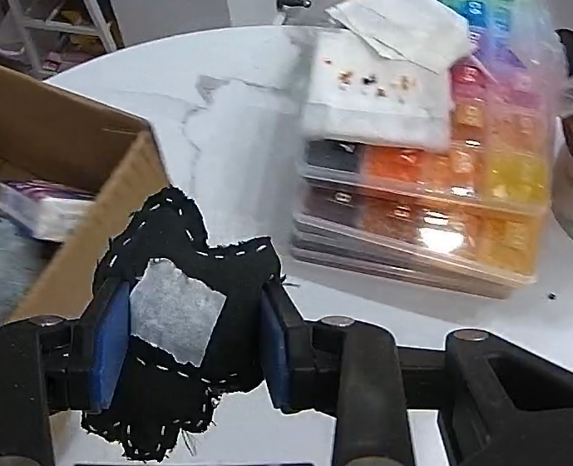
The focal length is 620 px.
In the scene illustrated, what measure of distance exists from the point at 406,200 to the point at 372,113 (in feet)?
0.154

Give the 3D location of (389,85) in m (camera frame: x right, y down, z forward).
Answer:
(0.056, -0.076, 0.318)

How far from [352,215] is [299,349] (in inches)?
8.19

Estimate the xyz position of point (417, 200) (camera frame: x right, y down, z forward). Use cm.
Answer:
(6.5, -1.5, 30.2)

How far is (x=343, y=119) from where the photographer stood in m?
0.305

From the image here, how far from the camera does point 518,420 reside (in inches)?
2.79

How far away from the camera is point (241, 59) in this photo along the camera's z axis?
42.7 centimetres

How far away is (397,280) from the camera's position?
335 mm

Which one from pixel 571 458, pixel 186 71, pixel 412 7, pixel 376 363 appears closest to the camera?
pixel 571 458

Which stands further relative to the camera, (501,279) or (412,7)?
(412,7)

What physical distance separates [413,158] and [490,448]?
249 millimetres

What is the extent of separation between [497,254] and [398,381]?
0.762ft

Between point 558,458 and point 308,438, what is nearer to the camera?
point 558,458

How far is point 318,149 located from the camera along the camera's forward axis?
0.309 meters

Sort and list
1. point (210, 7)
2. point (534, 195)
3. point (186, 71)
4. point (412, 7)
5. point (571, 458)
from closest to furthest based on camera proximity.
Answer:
1. point (571, 458)
2. point (534, 195)
3. point (412, 7)
4. point (186, 71)
5. point (210, 7)

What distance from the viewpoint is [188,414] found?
0.130m

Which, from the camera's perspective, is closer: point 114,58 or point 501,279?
point 501,279

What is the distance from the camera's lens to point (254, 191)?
0.370 meters

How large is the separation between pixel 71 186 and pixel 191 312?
240 millimetres

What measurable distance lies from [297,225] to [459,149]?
91mm

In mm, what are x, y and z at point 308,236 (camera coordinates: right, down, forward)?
(11, 2, 323)

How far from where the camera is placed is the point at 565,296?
1.071ft

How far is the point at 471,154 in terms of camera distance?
0.303 meters
